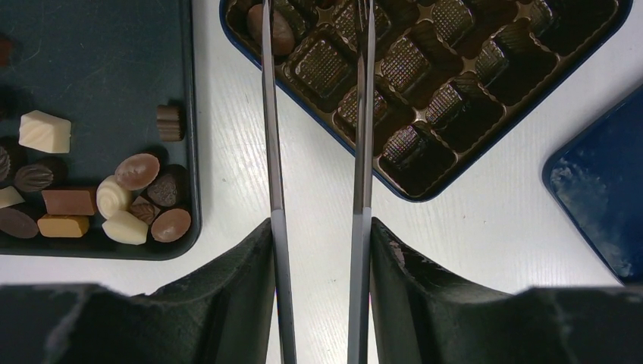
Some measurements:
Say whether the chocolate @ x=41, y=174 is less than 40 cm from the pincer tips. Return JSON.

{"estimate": true}

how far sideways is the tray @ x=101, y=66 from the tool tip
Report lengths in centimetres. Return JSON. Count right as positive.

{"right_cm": -16.3}

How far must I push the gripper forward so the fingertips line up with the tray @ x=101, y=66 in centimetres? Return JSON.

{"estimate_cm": 13.9}

